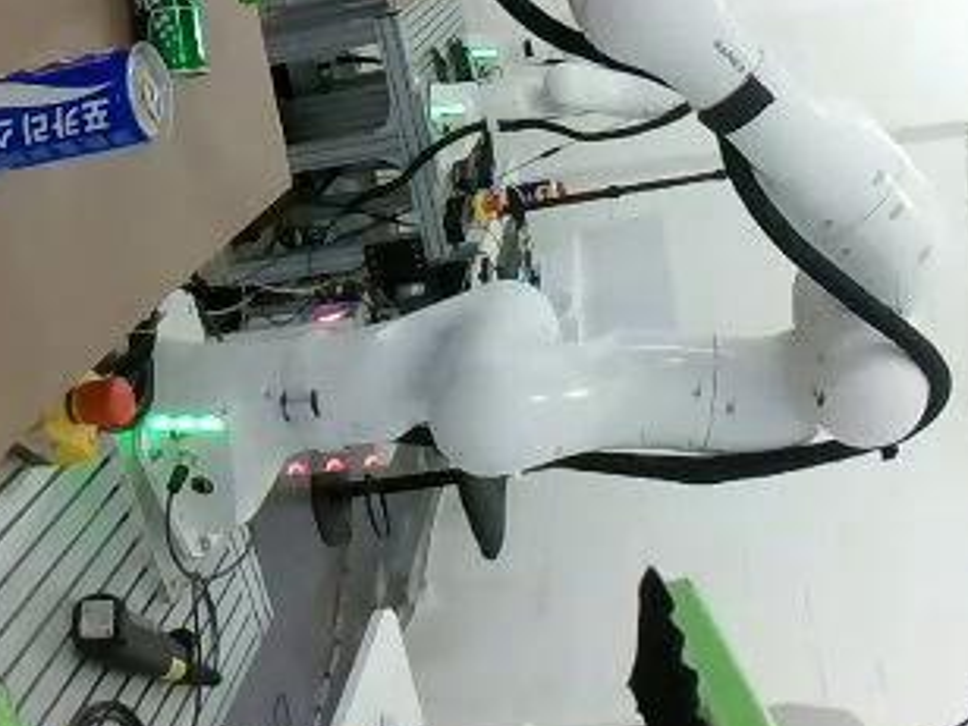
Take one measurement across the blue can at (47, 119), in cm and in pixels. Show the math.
Real size ≈ 4.8 cm
Edges: (36, 70), (57, 159)
Size in pixels = √((57 − 36)² + (159 − 70)²) = 91 px
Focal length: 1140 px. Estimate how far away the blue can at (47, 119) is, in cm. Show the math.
Depth = focal length × real size / size in pixels = 1140 × 4.8 / 91 = 60.1 cm
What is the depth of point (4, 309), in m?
0.650
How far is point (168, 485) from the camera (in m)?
1.058
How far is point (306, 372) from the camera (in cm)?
104.2
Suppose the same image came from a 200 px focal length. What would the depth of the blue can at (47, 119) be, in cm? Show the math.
Depth = focal length × real size / size in pixels = 200 × 4.8 / 91 = 10.5 cm
